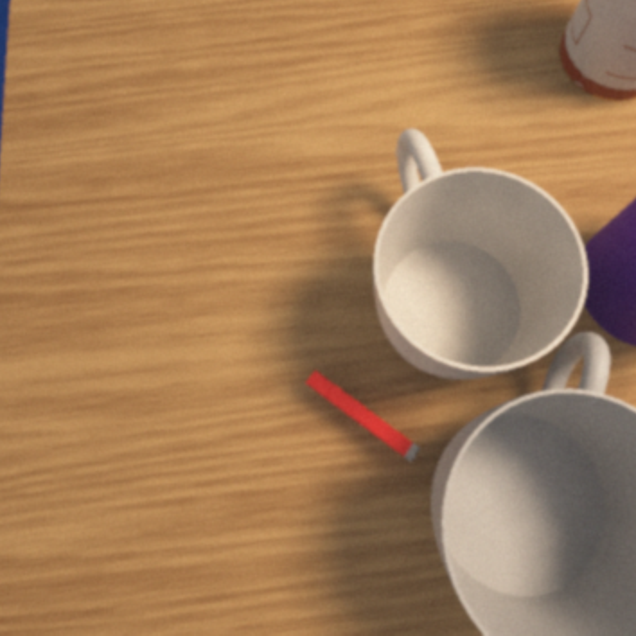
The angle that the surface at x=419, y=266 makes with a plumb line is 90°.
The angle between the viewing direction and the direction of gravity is 13°.
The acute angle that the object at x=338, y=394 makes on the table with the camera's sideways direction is 37°.
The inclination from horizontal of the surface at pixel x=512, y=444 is 0°.
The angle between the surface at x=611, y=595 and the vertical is 6°.
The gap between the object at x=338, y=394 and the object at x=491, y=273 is 1.2 inches.
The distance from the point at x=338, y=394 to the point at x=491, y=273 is 4.2 inches.
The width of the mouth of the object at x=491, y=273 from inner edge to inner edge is 3.3 inches.
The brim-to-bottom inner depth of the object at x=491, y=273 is 2.9 inches.
